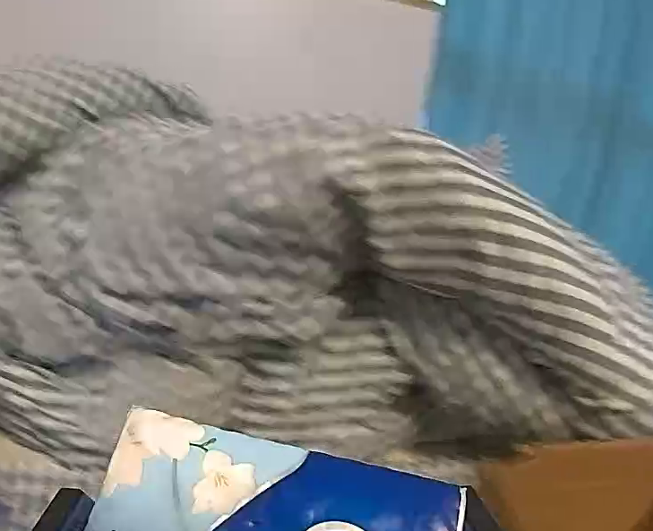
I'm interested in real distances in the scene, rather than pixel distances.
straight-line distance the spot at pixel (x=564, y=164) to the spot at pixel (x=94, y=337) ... 1611 mm
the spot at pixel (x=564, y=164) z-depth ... 1675 mm
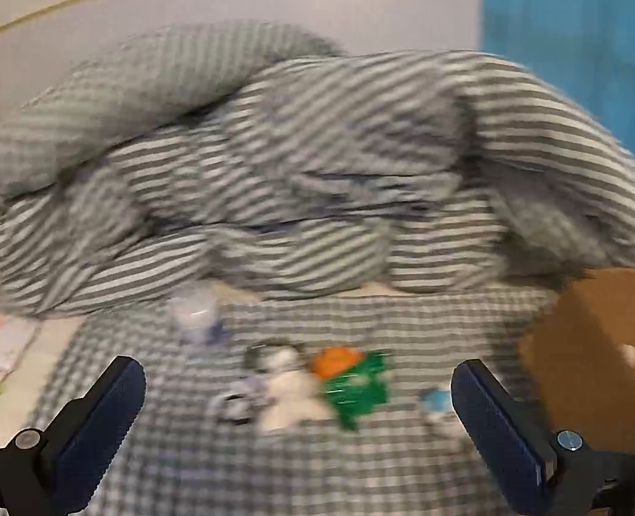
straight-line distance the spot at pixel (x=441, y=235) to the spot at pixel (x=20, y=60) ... 1590 mm
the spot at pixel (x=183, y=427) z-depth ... 353 mm
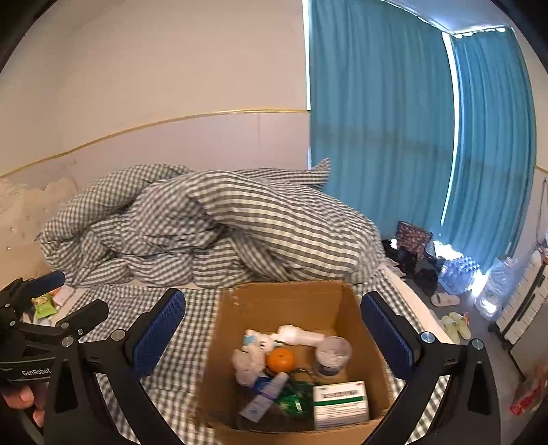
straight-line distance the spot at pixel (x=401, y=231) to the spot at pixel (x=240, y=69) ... 1880 mm
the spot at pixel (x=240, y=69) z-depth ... 1062 mm
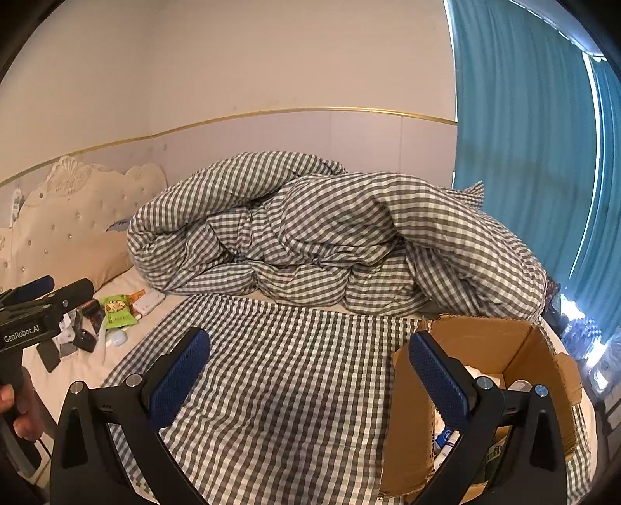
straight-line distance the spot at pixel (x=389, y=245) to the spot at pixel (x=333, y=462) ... 463 mm
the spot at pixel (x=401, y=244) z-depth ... 554 mm
